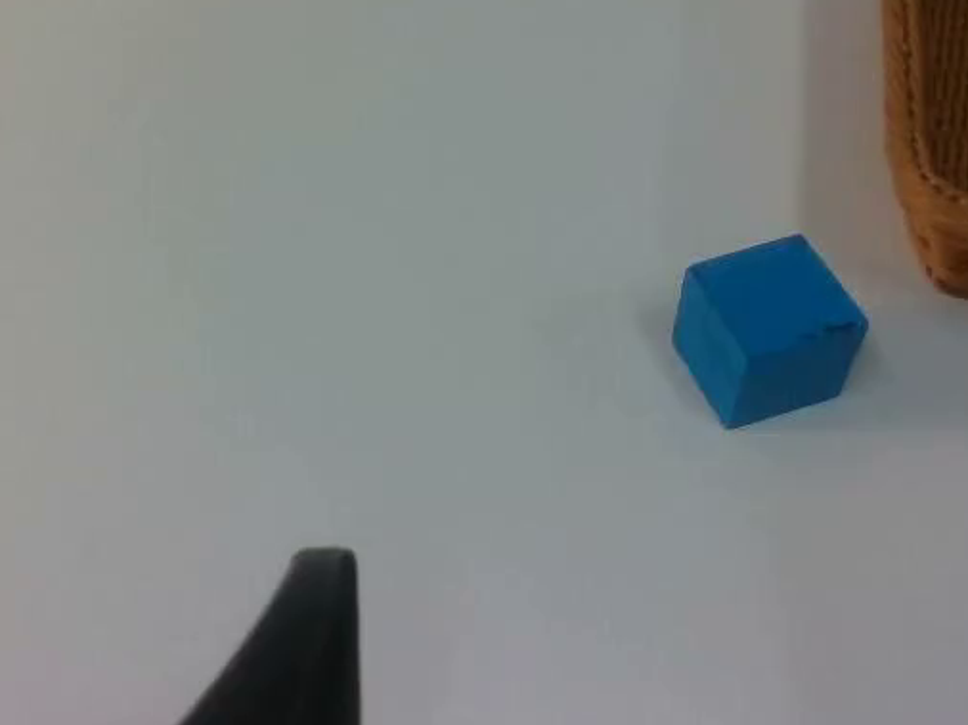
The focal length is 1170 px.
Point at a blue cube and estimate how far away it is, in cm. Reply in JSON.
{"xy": [766, 328], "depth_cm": 43.5}
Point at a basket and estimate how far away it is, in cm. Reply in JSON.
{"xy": [942, 75], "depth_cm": 57.4}
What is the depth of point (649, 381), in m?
0.481
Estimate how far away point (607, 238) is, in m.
0.533
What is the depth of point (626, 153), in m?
0.567
